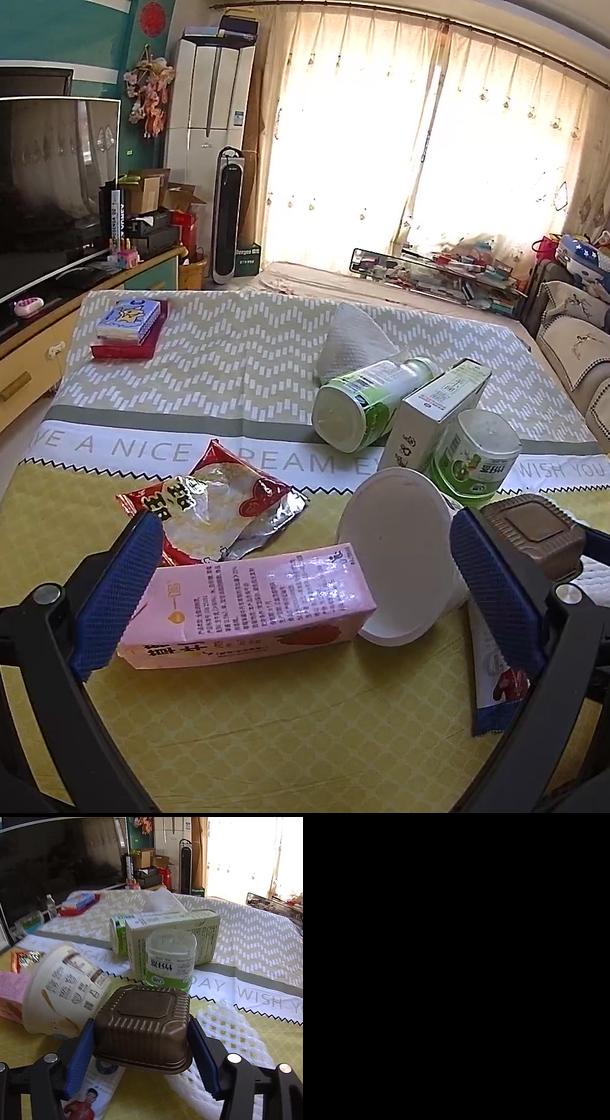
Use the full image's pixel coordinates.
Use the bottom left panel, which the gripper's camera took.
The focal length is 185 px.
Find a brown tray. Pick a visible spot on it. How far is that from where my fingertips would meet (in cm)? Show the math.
Where the fingertips would meet: at (143, 1027), depth ≈ 12.9 cm
Brown tray: at (142, 1022), depth ≈ 10.3 cm
Forward = object depth − fingertip depth = 10.3 − 12.9 = -2.6 cm
Right of the fingertips ≈ -0.1 cm
Down from the fingertips ≈ -1.1 cm
Distance = √(forward² + right² + down²) = √((-2.6)² + (-0.1)² + (-1.1)²) = 2.8 cm
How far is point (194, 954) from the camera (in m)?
0.159
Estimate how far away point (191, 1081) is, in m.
0.110
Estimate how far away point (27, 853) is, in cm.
100.8
